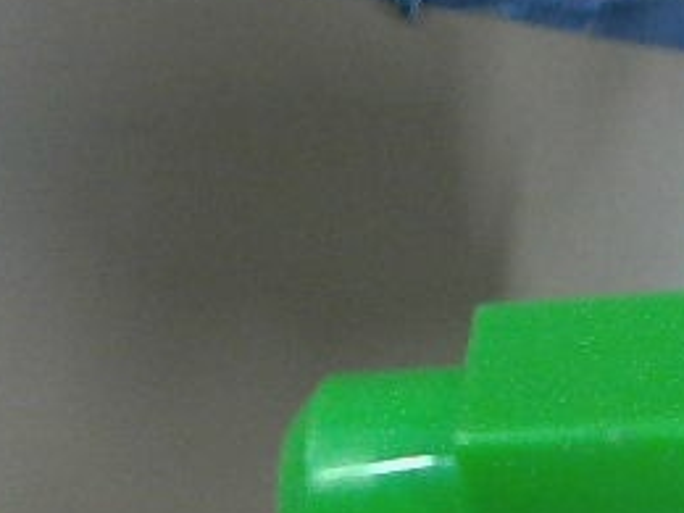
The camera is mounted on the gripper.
is pixel (493, 111) closer than 0.1 m to the camera no
Find the distance between pixel (253, 40) and the camera. (Unit: metres) 0.195
how far away is pixel (485, 340) from the camera in this shot
(Unit: metres) 0.138
what is distance between pixel (574, 238) and pixel (253, 40)
(Unit: metres) 0.061
Depth estimate for pixel (109, 453), please. (Unit: metres) 0.216
Estimate how far from the lens pixel (401, 61) is. (Unit: metres) 0.194
